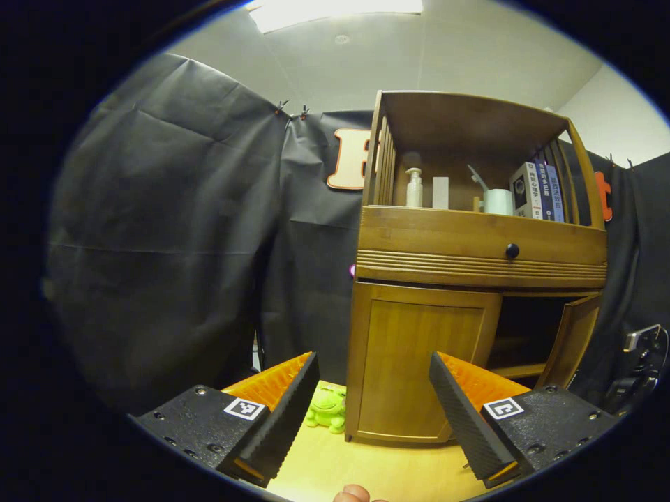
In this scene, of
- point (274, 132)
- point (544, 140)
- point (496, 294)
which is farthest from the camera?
point (274, 132)

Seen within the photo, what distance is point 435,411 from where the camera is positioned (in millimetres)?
329

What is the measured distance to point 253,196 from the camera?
66.9 cm

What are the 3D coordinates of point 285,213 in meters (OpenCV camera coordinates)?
(-0.182, -0.155, 0.791)

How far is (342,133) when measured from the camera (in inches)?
32.61

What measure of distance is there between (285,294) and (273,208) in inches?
13.27

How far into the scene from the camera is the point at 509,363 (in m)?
0.331

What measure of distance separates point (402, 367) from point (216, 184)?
681 mm

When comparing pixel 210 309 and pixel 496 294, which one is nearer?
pixel 496 294

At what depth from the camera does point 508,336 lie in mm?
502

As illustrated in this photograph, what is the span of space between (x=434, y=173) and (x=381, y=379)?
72.0 centimetres

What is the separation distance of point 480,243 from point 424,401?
0.387m

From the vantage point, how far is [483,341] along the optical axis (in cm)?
30.3

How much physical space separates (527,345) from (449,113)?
80.5cm

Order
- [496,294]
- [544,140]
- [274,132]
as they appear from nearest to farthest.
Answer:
[496,294] < [544,140] < [274,132]

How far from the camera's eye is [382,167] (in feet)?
1.738

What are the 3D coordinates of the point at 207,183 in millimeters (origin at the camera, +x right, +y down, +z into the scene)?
(-359, -205, 518)

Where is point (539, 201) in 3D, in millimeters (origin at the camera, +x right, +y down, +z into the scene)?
(533, -159, 394)

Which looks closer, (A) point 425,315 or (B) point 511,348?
(A) point 425,315

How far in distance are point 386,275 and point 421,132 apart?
1.885ft

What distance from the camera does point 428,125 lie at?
55.4cm

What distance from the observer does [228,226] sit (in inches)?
23.04

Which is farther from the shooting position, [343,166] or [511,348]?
[343,166]
